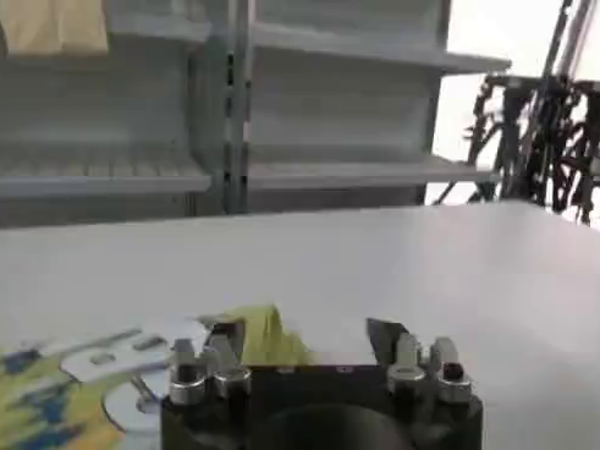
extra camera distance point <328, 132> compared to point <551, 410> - 1.24m.
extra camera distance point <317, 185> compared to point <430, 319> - 0.77m.
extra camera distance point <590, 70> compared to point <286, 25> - 0.93m.
